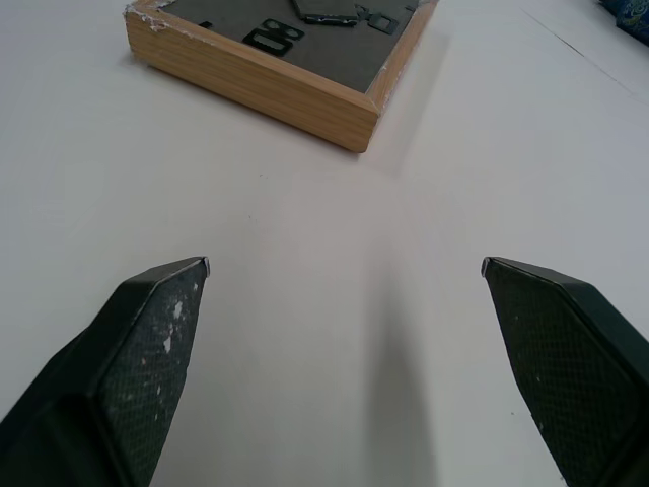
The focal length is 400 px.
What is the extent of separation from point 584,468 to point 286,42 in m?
0.18

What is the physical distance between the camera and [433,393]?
119 millimetres

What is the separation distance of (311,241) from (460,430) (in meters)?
0.07

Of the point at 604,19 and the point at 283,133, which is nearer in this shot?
the point at 283,133

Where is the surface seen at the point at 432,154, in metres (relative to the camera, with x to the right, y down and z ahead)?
(0.055, -0.043, 0.192)

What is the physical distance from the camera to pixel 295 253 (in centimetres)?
13.8

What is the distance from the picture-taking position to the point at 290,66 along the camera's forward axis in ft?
0.53

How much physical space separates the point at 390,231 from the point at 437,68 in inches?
5.69

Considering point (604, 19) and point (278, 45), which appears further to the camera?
point (604, 19)

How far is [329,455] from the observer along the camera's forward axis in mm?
103

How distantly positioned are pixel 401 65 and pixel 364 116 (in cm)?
5.1

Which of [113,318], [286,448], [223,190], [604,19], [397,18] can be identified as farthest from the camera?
[604,19]

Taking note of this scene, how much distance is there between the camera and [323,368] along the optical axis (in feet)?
0.38

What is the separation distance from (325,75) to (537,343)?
0.13m

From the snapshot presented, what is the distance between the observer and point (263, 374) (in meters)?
0.11

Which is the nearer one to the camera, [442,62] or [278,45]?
[278,45]

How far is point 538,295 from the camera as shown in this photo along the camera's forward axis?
78mm

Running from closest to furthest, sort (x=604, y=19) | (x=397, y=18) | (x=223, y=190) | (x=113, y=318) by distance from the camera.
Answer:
(x=113, y=318) < (x=223, y=190) < (x=397, y=18) < (x=604, y=19)

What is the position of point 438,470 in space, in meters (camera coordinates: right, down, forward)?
(0.032, 0.061, 0.106)

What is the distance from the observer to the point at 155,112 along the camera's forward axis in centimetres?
16.6

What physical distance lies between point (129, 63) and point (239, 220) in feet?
0.34

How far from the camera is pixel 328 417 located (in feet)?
0.35

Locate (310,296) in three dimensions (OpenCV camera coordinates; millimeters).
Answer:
(-3, 17, 129)
